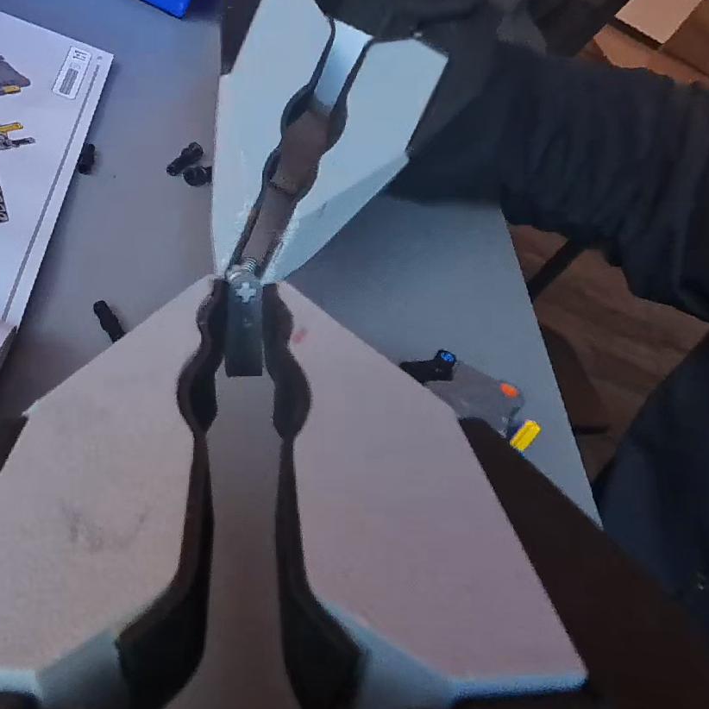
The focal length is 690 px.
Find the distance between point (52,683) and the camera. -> 60 millimeters
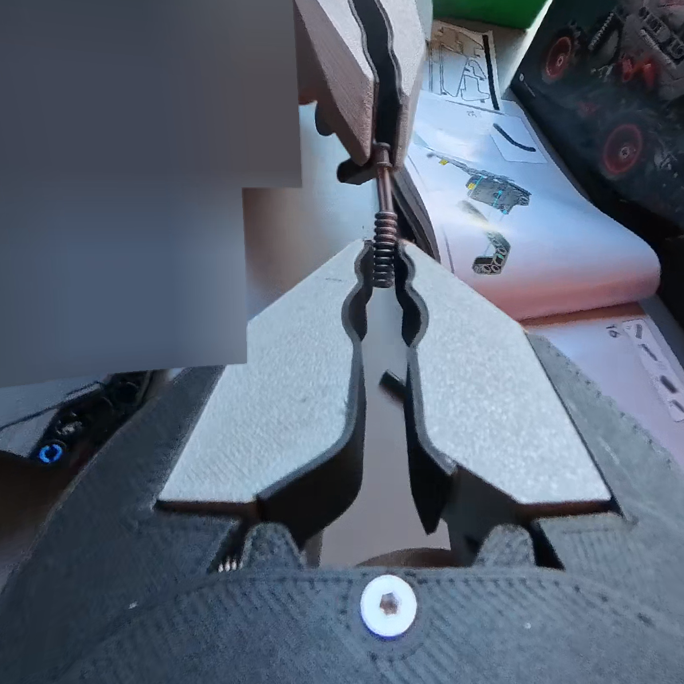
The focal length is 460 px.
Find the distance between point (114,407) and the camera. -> 149 millimeters
